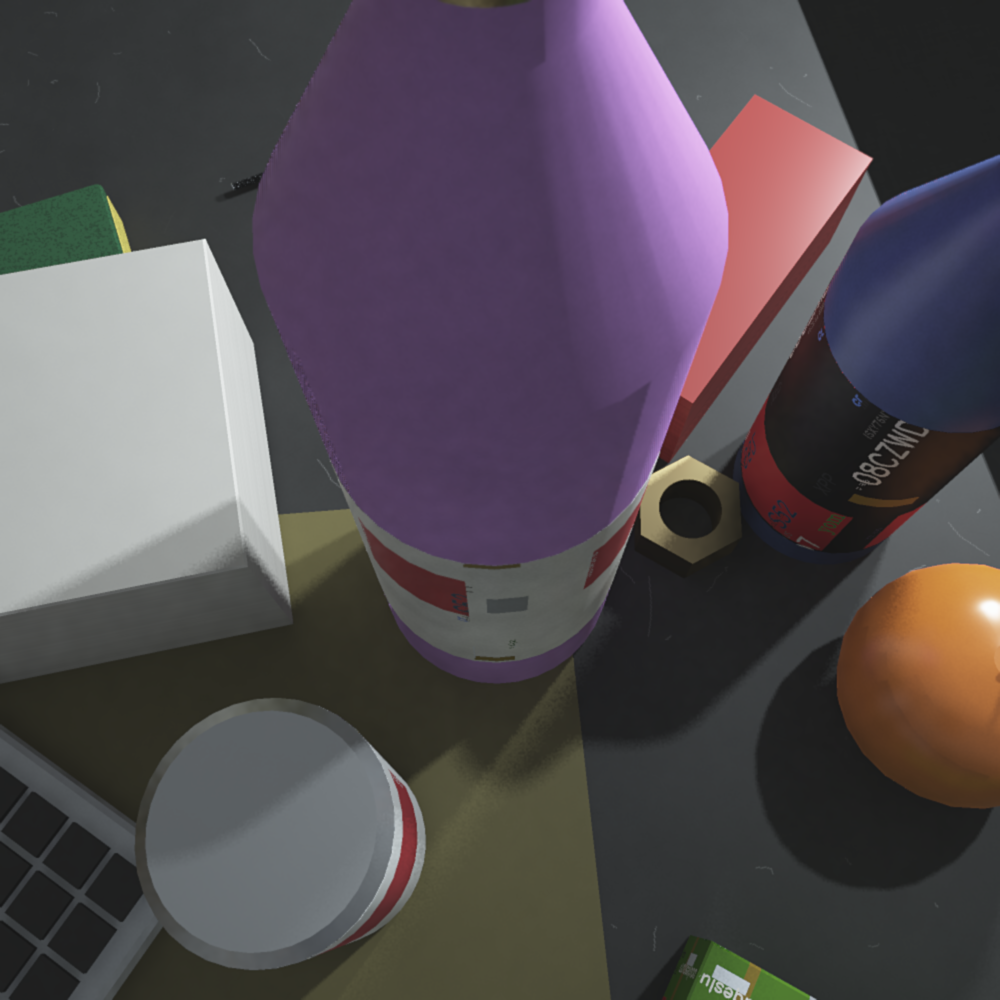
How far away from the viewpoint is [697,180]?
174 mm

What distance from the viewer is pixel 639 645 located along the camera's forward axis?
398mm

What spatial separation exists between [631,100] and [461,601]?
161mm

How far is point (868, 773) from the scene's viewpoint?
0.38m

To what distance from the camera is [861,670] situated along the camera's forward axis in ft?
1.13

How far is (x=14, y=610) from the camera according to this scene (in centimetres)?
32.3

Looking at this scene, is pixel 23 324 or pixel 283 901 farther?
pixel 23 324

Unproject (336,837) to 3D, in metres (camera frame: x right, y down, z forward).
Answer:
(-0.041, 0.084, 0.257)

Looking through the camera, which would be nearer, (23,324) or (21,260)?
(23,324)

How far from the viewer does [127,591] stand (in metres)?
0.33

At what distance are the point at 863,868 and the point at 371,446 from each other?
10.75 inches

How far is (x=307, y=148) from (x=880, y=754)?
277 millimetres

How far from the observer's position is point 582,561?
0.27m

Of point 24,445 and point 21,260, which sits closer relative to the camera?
point 24,445

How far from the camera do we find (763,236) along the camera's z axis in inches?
15.63

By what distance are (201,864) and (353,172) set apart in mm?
180

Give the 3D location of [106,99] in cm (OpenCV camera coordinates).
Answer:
(-18.8, -19.1, 49.2)
